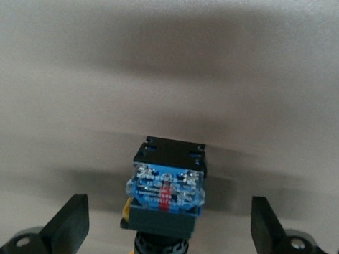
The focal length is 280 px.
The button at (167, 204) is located 3.9 cm from the end effector's fingertips.
